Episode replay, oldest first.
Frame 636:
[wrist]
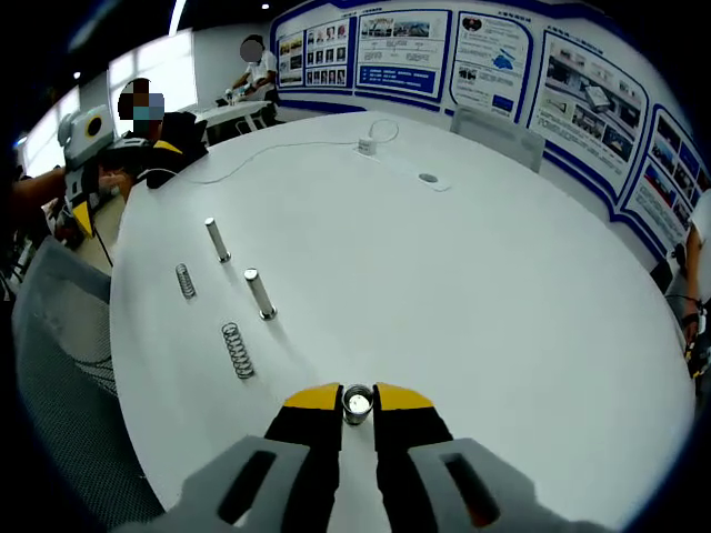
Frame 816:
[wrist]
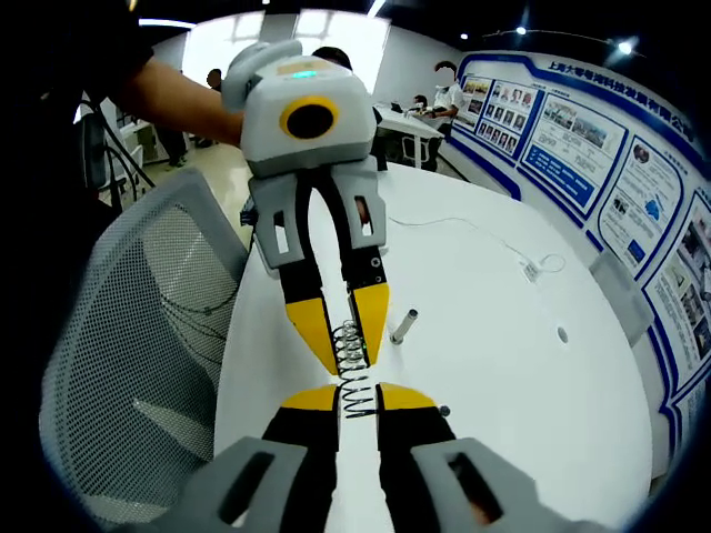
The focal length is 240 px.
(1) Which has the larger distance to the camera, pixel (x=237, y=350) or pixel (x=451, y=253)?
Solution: For pixel (x=237, y=350) versus pixel (x=451, y=253), the deeper object is pixel (x=451, y=253).
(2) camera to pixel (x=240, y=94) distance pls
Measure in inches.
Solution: The estimated depth of pixel (x=240, y=94) from the camera is 3.3 inches.
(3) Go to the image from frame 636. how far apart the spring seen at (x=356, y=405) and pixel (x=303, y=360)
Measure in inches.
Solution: As the crow flies, the spring seen at (x=356, y=405) to pixel (x=303, y=360) is 3.3 inches.
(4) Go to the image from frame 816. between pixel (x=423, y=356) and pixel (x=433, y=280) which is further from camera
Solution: Depth comparison of pixel (x=423, y=356) and pixel (x=433, y=280): the farther is pixel (x=433, y=280).
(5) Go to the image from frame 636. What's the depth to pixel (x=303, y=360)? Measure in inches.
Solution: Pixel (x=303, y=360) appears at a camera distance of 7.2 inches.
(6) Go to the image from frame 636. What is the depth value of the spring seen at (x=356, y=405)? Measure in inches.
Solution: The picture puts the spring seen at (x=356, y=405) at a depth of 4.4 inches.
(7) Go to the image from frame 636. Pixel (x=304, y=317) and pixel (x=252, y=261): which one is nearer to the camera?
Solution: Between pixel (x=304, y=317) and pixel (x=252, y=261), the one closer to the camera is pixel (x=304, y=317).
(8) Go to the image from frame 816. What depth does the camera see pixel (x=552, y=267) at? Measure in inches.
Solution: Pixel (x=552, y=267) sits 21.0 inches from the camera.
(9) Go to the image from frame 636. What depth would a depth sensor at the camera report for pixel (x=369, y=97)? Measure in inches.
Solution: From where the picture was taken, pixel (x=369, y=97) is about 86.6 inches away.
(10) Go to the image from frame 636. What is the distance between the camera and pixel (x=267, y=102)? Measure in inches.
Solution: Pixel (x=267, y=102) sits 64.5 inches from the camera.
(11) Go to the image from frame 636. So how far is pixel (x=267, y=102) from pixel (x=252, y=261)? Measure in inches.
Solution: As the crow flies, pixel (x=267, y=102) to pixel (x=252, y=261) is 88.3 inches.
